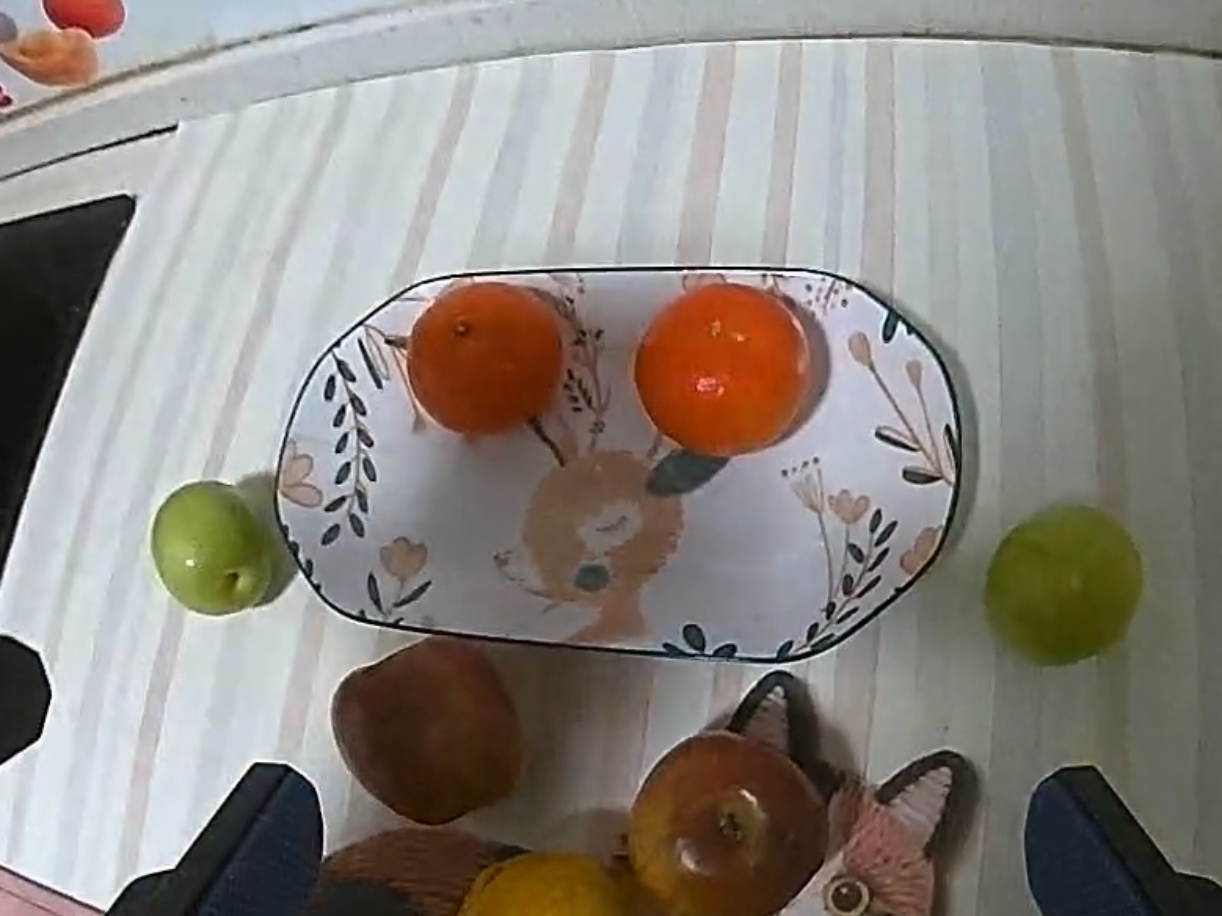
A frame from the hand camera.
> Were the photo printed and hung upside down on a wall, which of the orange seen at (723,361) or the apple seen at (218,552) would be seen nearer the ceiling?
the apple
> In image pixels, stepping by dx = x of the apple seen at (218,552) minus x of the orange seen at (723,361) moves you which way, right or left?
left
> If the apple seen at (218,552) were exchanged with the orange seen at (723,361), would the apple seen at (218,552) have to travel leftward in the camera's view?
no
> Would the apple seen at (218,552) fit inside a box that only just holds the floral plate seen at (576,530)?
yes
